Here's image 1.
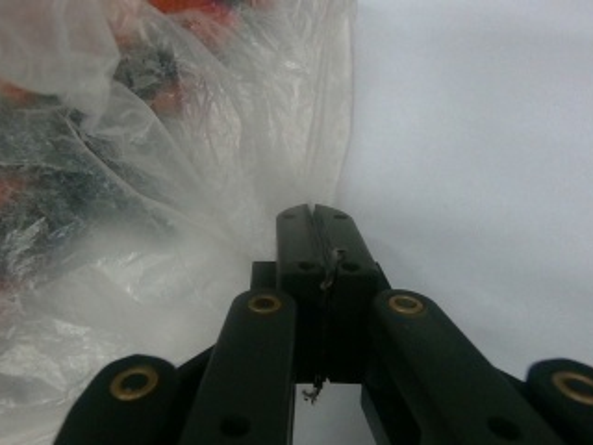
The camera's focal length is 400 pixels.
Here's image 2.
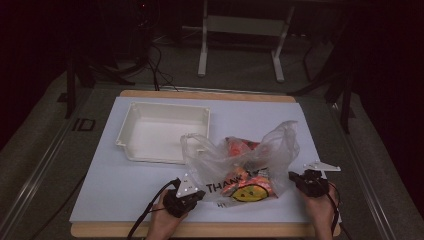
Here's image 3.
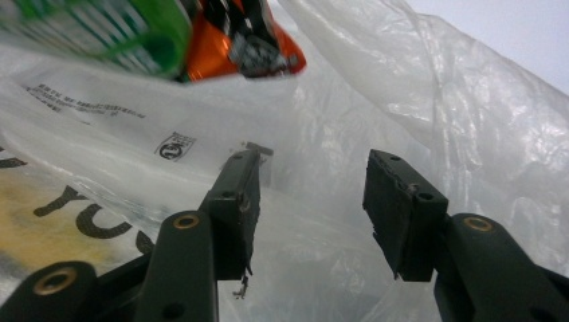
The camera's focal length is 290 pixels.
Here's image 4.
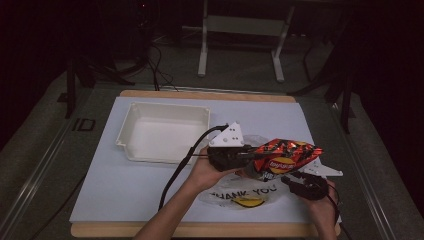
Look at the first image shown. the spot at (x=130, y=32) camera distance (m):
0.174
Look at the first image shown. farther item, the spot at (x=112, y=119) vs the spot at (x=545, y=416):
spot at (x=112, y=119)
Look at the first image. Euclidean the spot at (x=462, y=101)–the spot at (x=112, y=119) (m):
0.140
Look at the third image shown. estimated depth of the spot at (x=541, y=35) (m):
0.218
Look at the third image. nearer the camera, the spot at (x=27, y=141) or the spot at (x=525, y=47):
spot at (x=27, y=141)
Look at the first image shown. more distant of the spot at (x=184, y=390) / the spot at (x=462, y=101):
spot at (x=462, y=101)
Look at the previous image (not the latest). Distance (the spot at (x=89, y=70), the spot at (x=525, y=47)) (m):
0.329
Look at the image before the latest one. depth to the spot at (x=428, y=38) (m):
0.224
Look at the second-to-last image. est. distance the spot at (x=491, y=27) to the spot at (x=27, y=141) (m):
0.338
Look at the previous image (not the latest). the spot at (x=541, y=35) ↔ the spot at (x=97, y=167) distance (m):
0.321
